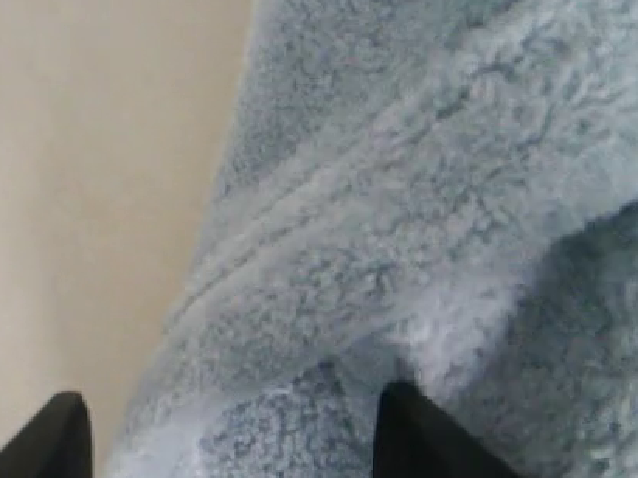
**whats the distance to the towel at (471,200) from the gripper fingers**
0.055 m

